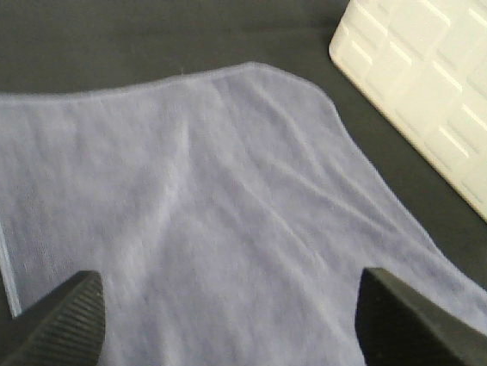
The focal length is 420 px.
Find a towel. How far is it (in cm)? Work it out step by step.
Position in the image: (218, 194)
Endpoints: (3, 275), (419, 225)
Size in pixels = sqrt((419 - 3)**2 + (275 - 225)**2) = 419 px
Physical size ~ 33.5 cm
Distance = focal length * physical size / size in pixels = 420 * 33.5 / 419 = 33.6 cm
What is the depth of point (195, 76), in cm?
41.8
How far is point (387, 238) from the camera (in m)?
0.366
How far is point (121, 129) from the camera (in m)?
0.346
